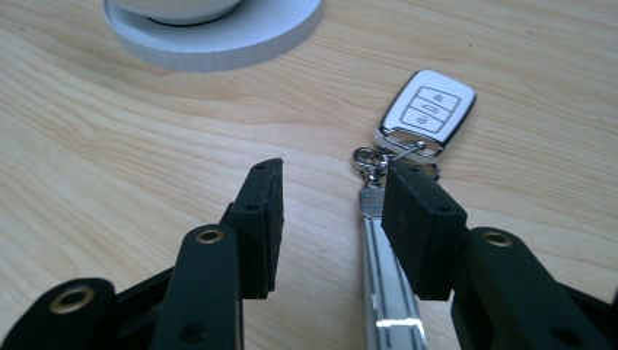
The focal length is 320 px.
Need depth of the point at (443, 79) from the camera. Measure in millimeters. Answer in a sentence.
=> The point at (443, 79) is at a depth of 184mm.
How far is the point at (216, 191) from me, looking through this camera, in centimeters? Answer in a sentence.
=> The point at (216, 191) appears at a camera distance of 16.2cm.
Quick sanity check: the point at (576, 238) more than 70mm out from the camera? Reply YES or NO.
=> YES.
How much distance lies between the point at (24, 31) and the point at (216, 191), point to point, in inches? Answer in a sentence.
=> The Euclidean distance from the point at (24, 31) to the point at (216, 191) measures 8.5in.
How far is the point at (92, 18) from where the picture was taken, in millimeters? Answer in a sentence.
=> The camera is separated from the point at (92, 18) by 246mm.
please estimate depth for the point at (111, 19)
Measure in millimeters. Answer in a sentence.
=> Measured from the camera, the point at (111, 19) is 221mm away.
